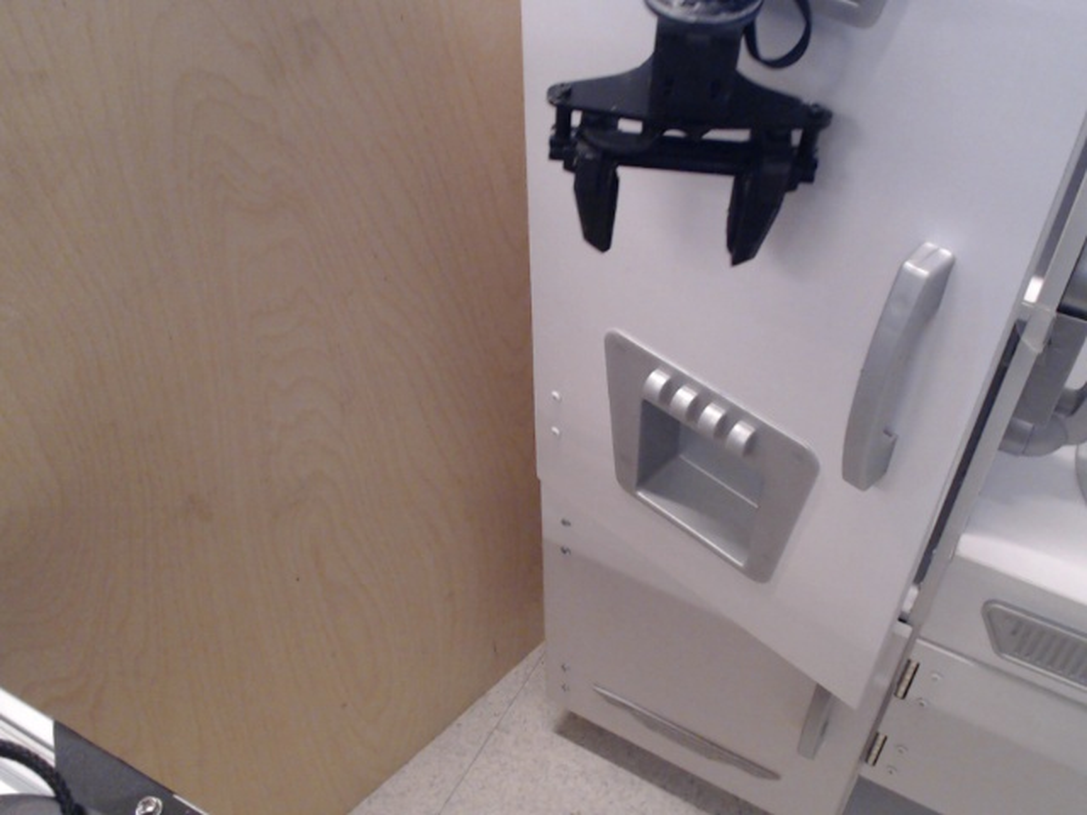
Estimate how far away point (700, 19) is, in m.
0.334
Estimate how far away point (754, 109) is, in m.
0.379
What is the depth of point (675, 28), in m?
0.347
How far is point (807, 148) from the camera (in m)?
0.386
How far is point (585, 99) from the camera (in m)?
0.382
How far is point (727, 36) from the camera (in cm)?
34.7
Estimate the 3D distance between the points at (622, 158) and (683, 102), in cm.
3.8
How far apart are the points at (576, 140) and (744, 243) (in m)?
0.079
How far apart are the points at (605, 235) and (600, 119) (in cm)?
4.7
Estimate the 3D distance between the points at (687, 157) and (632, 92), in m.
0.032
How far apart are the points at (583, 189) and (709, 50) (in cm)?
7.4
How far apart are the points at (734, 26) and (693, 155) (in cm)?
6.2
